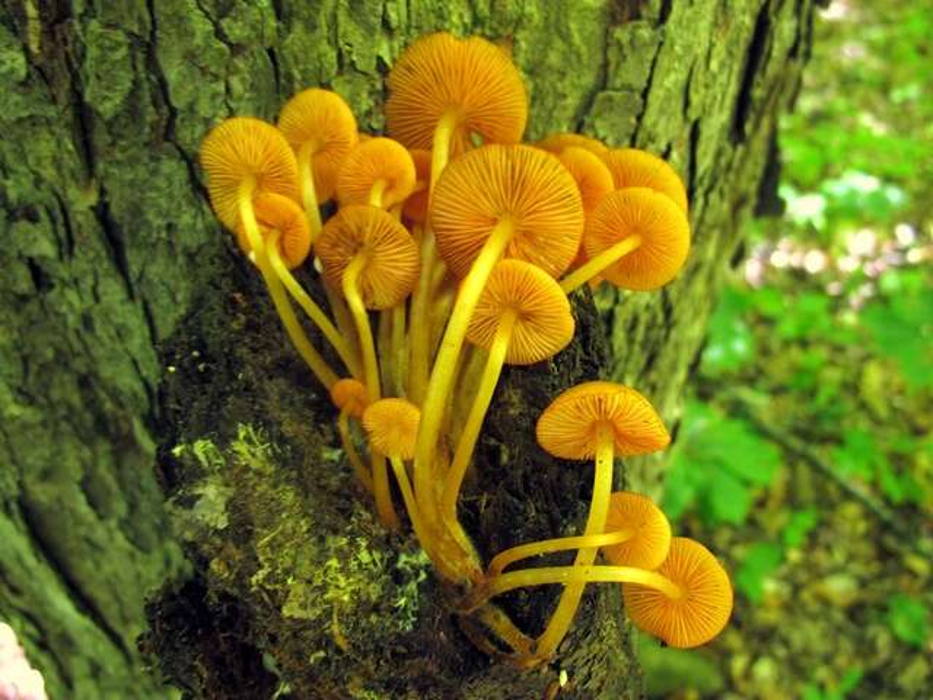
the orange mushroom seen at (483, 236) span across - 0.8 inches
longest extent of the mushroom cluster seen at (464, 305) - 3.9 inches
